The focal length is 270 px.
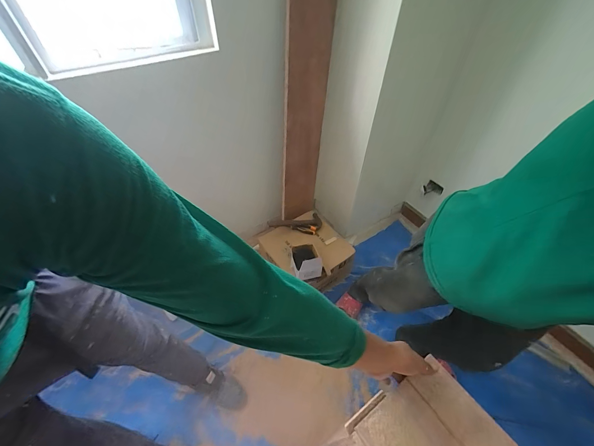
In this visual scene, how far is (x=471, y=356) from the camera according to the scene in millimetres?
808

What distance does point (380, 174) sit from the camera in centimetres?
159.7

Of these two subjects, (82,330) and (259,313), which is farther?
(82,330)

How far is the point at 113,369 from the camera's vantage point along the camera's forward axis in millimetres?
1175

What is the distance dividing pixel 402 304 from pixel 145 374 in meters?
1.128

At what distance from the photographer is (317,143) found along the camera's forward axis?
1.454m

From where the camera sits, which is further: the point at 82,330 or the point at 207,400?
the point at 207,400

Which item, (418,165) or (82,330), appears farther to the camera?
(418,165)

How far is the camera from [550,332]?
127.1cm

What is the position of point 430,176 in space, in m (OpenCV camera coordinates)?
(0.735, -0.258, 1.489)

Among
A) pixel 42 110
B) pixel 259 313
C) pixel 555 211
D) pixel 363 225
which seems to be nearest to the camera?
pixel 42 110

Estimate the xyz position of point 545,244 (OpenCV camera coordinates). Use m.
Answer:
(0.336, 0.029, 0.364)

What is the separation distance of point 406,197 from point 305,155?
685 millimetres

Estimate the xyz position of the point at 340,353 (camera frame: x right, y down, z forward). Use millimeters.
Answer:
(63, 187, 388)

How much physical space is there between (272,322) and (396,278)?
616 millimetres

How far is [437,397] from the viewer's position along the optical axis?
0.507 metres

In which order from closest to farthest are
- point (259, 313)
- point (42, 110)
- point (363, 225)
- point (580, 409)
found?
point (42, 110), point (259, 313), point (580, 409), point (363, 225)

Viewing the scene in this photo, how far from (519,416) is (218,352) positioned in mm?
1322

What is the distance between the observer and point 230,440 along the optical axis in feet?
3.381

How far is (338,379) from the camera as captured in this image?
116.7cm

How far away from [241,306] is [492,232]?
420mm

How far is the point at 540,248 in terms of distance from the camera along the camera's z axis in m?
0.371

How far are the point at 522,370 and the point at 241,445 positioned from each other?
1.245 metres
